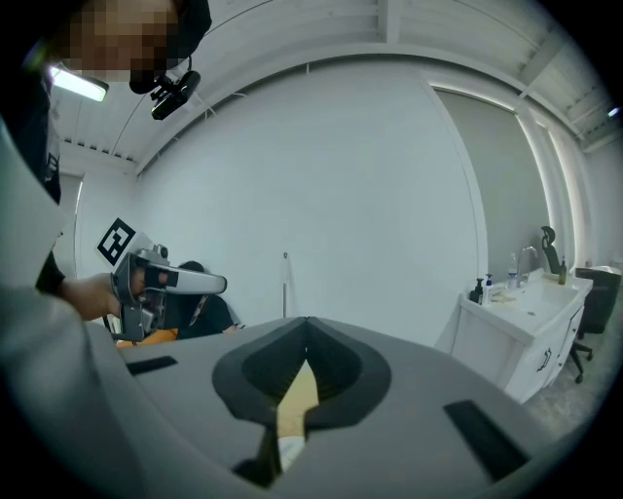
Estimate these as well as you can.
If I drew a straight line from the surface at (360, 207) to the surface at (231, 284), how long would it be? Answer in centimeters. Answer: 102.4
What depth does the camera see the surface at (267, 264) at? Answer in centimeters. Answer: 91.8
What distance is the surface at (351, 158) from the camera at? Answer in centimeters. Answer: 78.1
